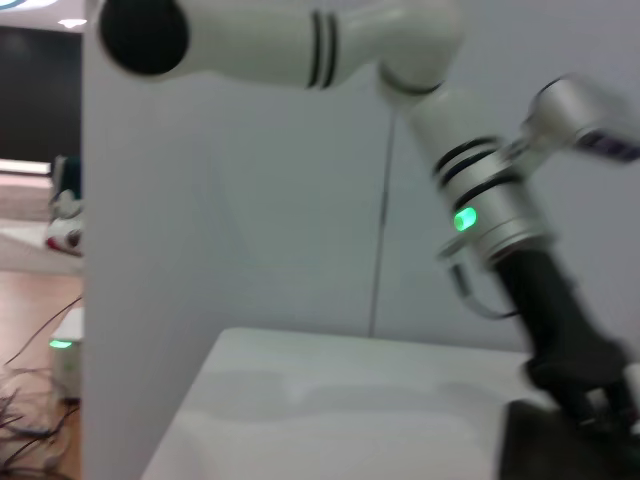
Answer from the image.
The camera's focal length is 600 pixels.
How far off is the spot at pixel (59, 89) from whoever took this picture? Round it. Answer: 94 in
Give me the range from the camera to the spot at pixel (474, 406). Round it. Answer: 25 in
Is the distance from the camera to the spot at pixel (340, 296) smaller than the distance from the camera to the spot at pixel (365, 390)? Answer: no
